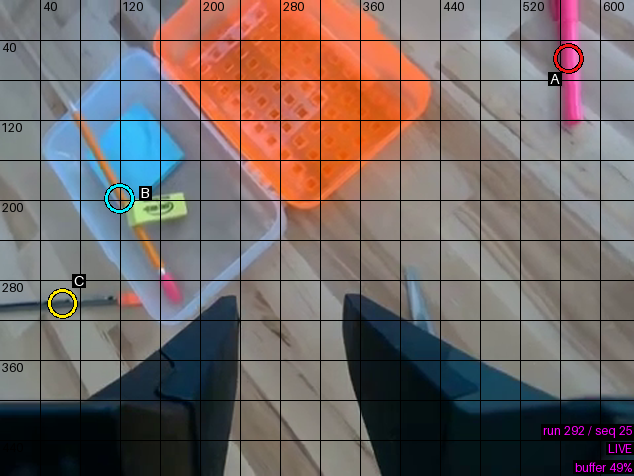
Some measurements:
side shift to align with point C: Left: 7.4 inches
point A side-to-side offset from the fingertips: Right: 8.4 inches
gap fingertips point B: 12.2 inches
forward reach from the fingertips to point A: 9.2 inches
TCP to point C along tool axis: 9.8 inches
